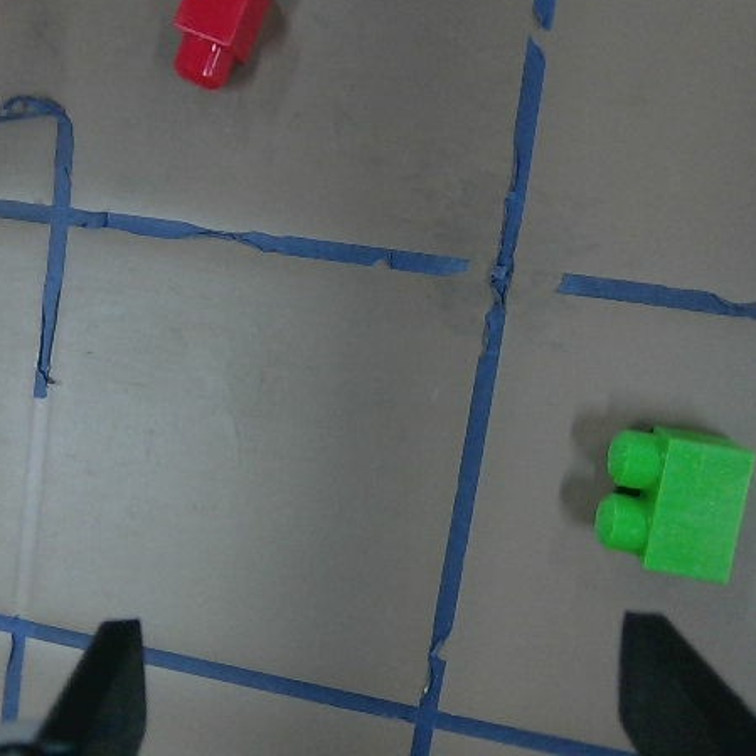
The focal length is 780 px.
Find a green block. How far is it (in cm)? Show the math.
Pixel: (681, 519)
Edge pixels: (659, 569), (686, 432)
Size in the image = sqrt((686 - 659)**2 + (569 - 432)**2) = 140 px
Actual size ~ 6.4 cm
Depth = focal length * actual size / size in the image = 780 * 6.4 / 140 = 35.7 cm
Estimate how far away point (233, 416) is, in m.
0.423
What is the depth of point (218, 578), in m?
0.435
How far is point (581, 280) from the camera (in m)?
0.383
